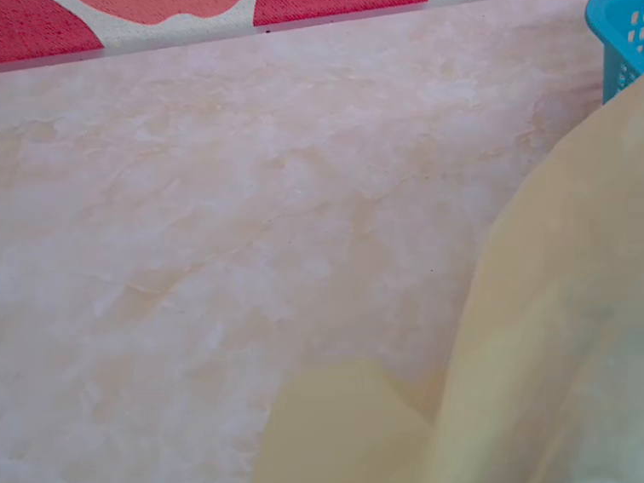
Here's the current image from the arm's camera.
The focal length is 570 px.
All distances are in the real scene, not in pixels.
Based on this photo, what's the distance between point (109, 308) and point (399, 160)? Roughly is fine.
Answer:
Approximately 237 mm.
depth of point (62, 233)
Roughly is fine.
Answer:
Approximately 447 mm.
Which of the two, point (247, 458) or point (109, 308), is further from the camera?
Answer:
Point (109, 308).
